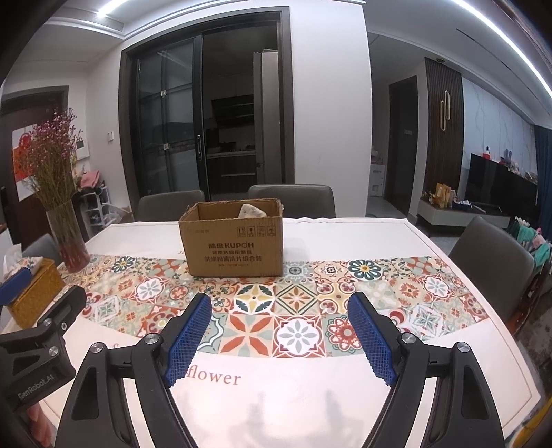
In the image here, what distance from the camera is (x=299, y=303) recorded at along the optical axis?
1.381ft

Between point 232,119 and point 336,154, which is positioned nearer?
point 336,154

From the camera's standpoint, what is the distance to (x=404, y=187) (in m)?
2.816

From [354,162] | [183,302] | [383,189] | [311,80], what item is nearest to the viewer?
[183,302]

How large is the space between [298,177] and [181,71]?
1373mm

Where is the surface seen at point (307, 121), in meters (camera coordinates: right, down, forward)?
(0.201, -0.830, 1.348)

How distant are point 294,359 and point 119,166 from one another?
6.976ft

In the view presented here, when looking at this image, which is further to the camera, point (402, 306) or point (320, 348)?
point (402, 306)

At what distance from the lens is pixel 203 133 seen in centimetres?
149.7

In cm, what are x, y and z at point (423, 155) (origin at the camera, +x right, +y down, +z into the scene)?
(183.2, -103.4, 209.8)

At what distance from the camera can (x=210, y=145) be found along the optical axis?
341.5cm

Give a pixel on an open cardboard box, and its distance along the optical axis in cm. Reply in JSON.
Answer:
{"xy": [234, 248], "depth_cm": 46.1}

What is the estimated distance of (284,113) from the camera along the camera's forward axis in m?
1.331

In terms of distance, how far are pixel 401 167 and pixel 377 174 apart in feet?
1.866

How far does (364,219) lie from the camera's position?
0.807 meters

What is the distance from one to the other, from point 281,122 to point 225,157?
2.139 metres

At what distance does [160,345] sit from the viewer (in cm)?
6.6

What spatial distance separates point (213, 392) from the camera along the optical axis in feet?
0.808
